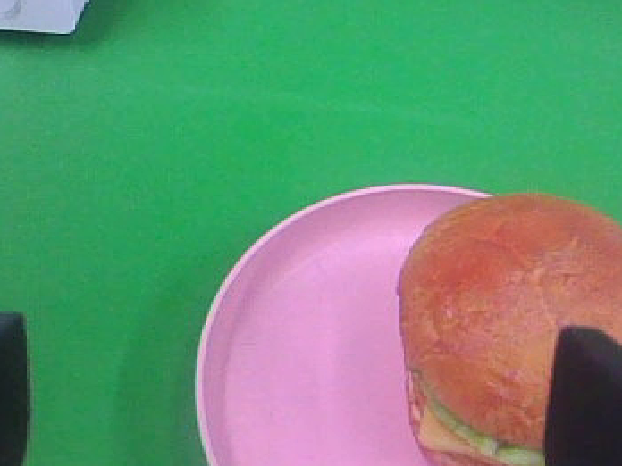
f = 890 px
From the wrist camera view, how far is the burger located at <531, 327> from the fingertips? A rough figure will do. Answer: The burger located at <531, 327> is 21 cm away.
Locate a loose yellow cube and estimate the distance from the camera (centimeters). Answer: No loose yellow cube in view, so I can't say.
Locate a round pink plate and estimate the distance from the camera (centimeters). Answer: <301, 415>, 37 cm
